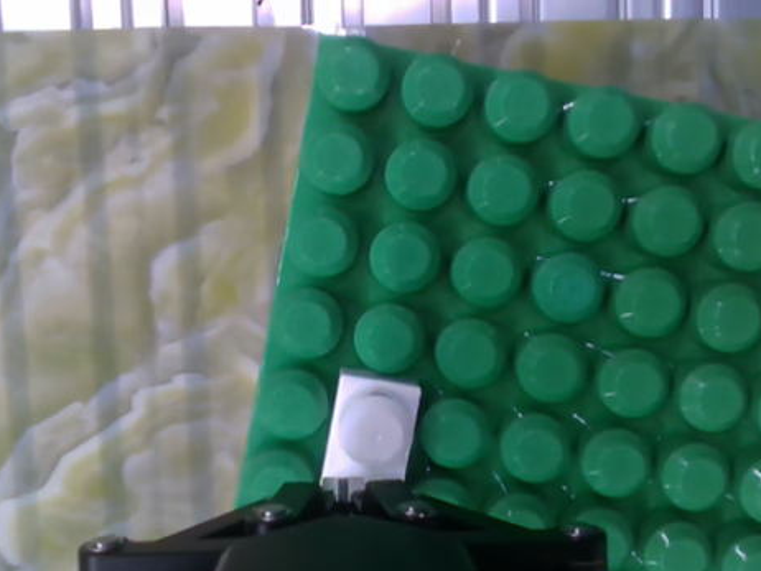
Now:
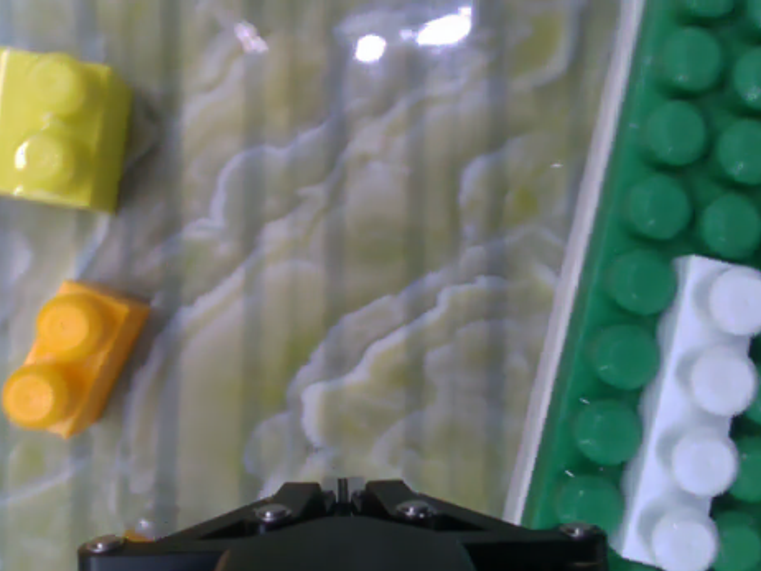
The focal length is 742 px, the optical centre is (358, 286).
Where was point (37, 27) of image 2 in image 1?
out of view
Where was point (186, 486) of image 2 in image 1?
out of view
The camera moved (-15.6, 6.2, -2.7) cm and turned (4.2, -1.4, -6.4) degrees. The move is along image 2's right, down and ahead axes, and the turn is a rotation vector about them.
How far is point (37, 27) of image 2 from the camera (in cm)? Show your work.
Same point in image 1: out of view, so can't triangulate
Depth by eye ~ 35.5 cm
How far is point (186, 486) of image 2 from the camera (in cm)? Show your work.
Same point in image 1: out of view, so can't triangulate
Depth by eye ~ 35.9 cm
